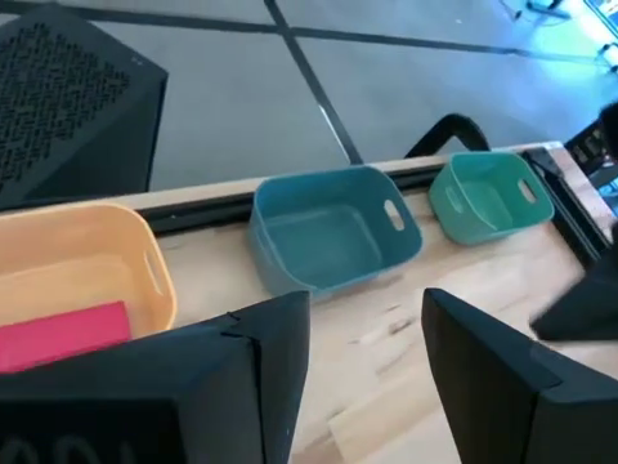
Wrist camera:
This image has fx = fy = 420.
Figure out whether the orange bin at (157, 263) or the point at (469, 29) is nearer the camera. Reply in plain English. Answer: Of the point at (469, 29) and the orange bin at (157, 263), the shallower in depth is the orange bin at (157, 263).
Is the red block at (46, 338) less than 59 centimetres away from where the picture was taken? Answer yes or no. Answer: yes
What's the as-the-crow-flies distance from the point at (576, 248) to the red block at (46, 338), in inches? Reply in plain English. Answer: The straight-line distance between the point at (576, 248) and the red block at (46, 338) is 25.5 inches.
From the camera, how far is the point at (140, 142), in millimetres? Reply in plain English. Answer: From where the picture was taken, the point at (140, 142) is about 883 millimetres away.
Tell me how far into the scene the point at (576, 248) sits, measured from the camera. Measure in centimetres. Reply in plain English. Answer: The point at (576, 248) sits 59.3 centimetres from the camera.
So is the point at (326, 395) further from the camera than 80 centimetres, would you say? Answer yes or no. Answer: no
